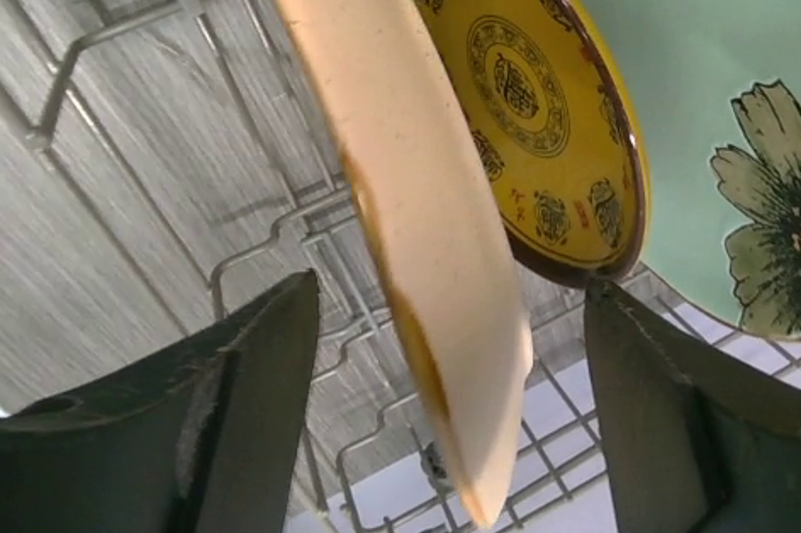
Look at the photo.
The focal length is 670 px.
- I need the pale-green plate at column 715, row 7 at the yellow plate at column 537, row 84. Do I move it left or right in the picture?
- left
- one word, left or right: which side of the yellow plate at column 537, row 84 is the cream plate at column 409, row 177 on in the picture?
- left
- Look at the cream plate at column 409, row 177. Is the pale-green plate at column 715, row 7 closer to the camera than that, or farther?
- farther
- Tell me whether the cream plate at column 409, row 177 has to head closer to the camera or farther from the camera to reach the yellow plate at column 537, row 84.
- farther
